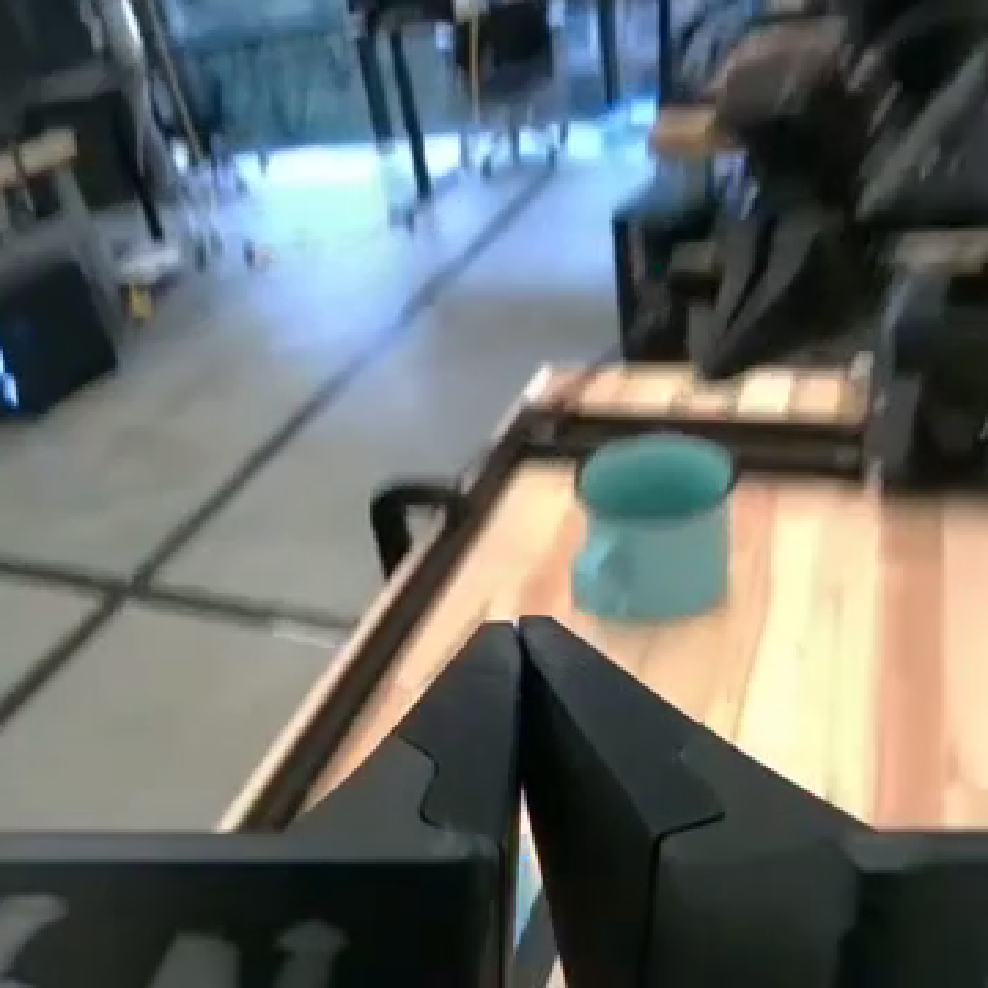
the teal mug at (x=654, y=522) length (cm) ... 13.8
